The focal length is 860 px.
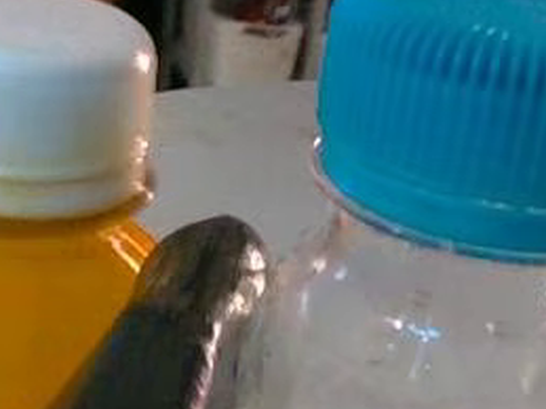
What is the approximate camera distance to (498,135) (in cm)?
6.0

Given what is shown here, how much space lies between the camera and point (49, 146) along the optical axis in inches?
4.14

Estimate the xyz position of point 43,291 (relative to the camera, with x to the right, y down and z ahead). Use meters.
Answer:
(-0.029, 0.011, 0.111)

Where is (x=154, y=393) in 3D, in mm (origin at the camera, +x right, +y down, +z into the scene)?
(-9, 15, 66)

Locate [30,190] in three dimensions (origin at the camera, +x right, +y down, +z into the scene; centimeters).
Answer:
(-2.9, -0.2, 10.6)

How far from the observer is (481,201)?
6.2cm

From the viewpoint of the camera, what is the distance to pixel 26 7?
0.371ft

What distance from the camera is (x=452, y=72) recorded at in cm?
5.9

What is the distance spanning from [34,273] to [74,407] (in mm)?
48

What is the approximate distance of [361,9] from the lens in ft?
0.206

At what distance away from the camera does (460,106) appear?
2.35 inches

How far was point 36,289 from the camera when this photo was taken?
111 millimetres

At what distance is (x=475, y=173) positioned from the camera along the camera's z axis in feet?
0.202
